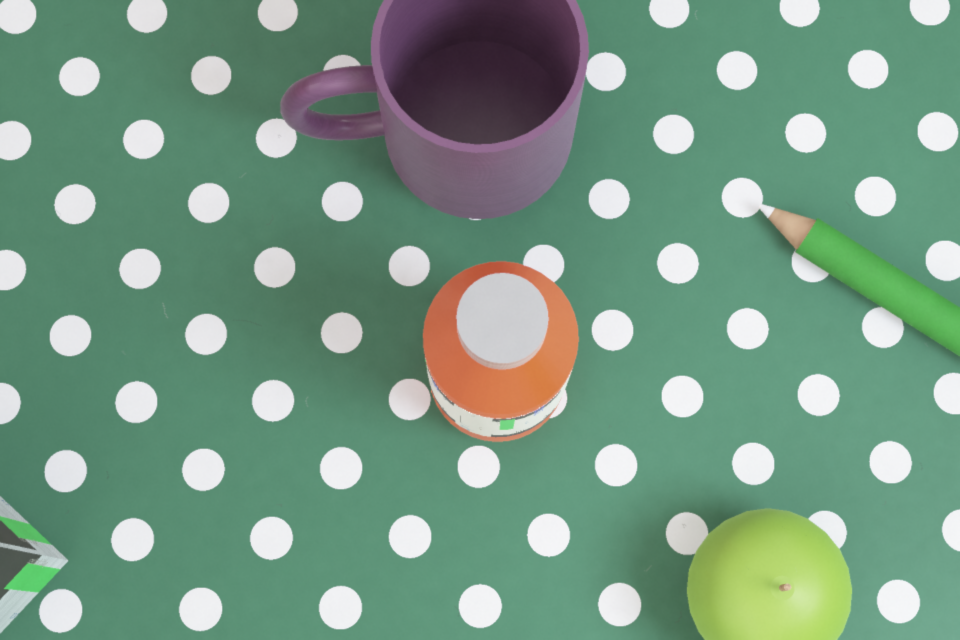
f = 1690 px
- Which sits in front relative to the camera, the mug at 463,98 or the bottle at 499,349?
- The bottle.
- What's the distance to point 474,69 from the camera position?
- 26.9 in.
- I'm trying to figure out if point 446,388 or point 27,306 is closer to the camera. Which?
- Point 446,388.
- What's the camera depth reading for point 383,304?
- 26.4 in.
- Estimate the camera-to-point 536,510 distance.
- 25.8 in.
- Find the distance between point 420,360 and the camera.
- 26.2 in.
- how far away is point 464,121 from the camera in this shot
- 26.8 in.
